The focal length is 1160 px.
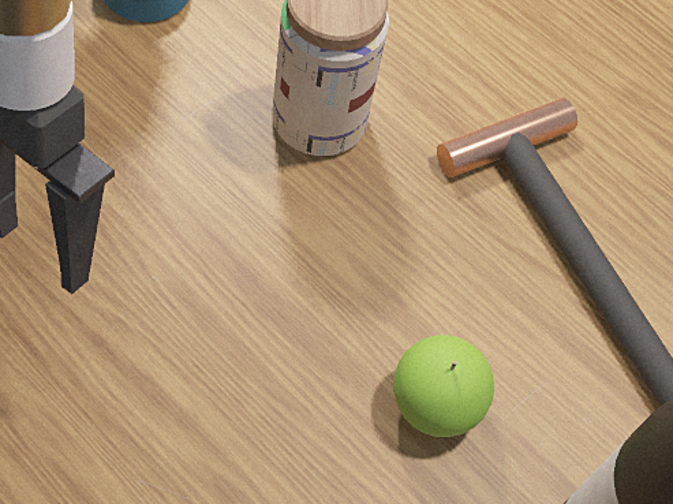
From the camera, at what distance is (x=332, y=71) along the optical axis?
773 millimetres

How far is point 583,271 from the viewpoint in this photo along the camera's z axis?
0.828 m

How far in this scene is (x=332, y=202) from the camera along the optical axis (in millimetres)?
855

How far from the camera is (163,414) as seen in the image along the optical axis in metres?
0.769

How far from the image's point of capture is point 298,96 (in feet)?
2.654

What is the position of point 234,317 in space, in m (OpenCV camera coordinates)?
(-0.071, 0.045, 0.806)

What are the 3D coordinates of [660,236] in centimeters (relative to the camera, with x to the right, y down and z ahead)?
(24.3, -1.1, 87.0)

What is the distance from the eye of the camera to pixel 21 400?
0.764 metres

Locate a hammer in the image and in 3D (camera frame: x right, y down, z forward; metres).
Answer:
(568, 231), at (0.167, -0.015, 0.836)

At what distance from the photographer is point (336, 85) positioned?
78.7 cm

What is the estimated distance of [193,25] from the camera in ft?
3.011

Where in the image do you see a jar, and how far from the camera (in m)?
[328,56], 0.761 m
